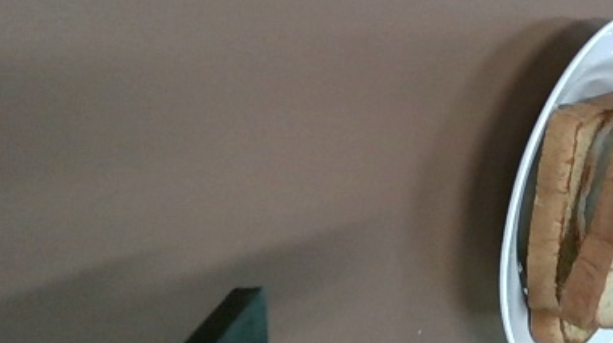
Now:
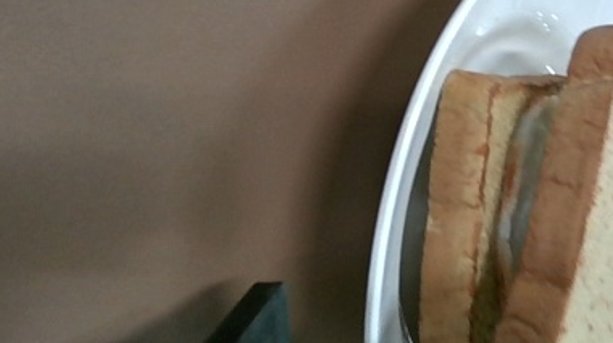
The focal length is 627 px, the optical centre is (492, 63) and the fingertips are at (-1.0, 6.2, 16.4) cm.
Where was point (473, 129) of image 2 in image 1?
[565, 148]
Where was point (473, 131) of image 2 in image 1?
[565, 149]
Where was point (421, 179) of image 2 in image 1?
[533, 173]
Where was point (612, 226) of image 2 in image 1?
out of view
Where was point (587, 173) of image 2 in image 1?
out of view
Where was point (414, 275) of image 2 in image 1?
[526, 229]
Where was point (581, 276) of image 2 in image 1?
out of view
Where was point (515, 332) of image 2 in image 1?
[583, 267]
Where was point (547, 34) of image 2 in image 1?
out of view
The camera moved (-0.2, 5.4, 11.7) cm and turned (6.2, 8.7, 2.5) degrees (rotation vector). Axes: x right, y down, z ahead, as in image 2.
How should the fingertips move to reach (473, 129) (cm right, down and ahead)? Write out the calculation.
Same point in image 1: (565, 148)
Lens distortion: small
With the camera's turn undone = (565, 148) rotated by (-6.2, -8.7, -2.5) degrees = (475, 216)
Disparity in y = 216 - 129 = 87 px
Pixels from centre = 216 - 63 = 153 px
Depth = (focal length * move down - pixels from centre * move ahead) / disparity = (627 * 5.4 - 153 * 11.7) / 87 = (3385.8 - 1790.1) / 87 = 1595.7 / 87 = 18.3 cm
Right of the camera = (x - centre x) * depth / focal length = (473 - 492) * 18.3 / 627 = -0.6 cm
Down from the camera = (y - centre y) * depth / focal length = (129 - 63) * 18.3 / 627 = 1.9 cm
From the fingertips = (right, down, depth) - fingertips = (-0.6, 1.9, 18.3) - (-1.0, 6.2, 16.4) = (0.4, -4.3, 1.9) cm
Is that point where the fingertips would close? no
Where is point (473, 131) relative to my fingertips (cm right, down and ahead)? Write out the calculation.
Same point in image 1: (565, 149)
Lens distortion: small
With the camera's turn undone = (565, 149) rotated by (-6.2, -8.7, -2.5) degrees = (475, 217)
Disparity in y = 217 - 131 = 86 px
Pixels from centre = 217 - 63 = 154 px
Depth = (focal length * move down - pixels from centre * move ahead) / disparity = (627 * 5.4 - 154 * 11.7) / 86 = (3385.8 - 1801.8) / 86 = 1584 / 86 = 18.4 cm
Right of the camera = (x - centre x) * depth / focal length = (473 - 492) * 18.4 / 627 = -0.6 cm
Down from the camera = (y - centre y) * depth / focal length = (131 - 63) * 18.4 / 627 = 2.0 cm
From the fingertips = (right, down, depth) - fingertips = (-0.6, 2.0, 18.4) - (-1.0, 6.2, 16.4) = (0.4, -4.2, 2.0) cm
Is that point where the fingertips would close? no
